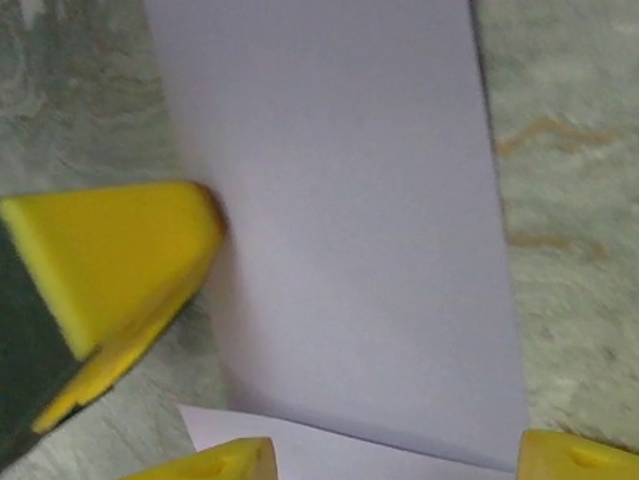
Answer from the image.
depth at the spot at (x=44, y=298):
0.125m
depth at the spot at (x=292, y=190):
0.132m
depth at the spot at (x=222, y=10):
0.135m
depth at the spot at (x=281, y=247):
0.140m
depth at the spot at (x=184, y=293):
0.158m
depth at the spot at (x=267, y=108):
0.131m
